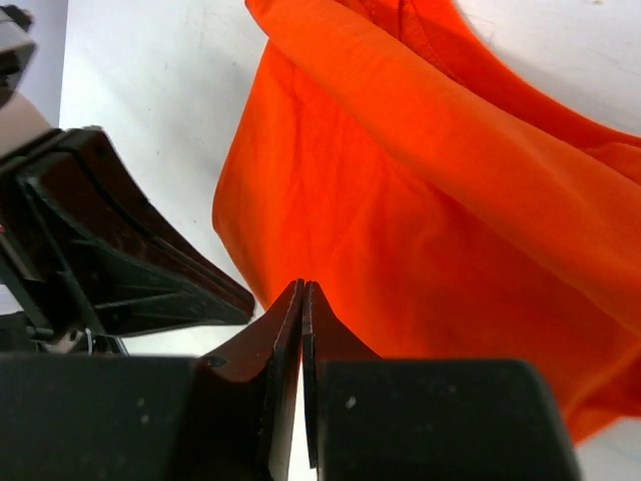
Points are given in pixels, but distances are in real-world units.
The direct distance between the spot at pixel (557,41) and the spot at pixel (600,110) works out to 3.2 centimetres.
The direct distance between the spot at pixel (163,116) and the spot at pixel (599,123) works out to 35.6 centimetres.
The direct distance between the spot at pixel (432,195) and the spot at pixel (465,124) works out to 4.2 centimetres.
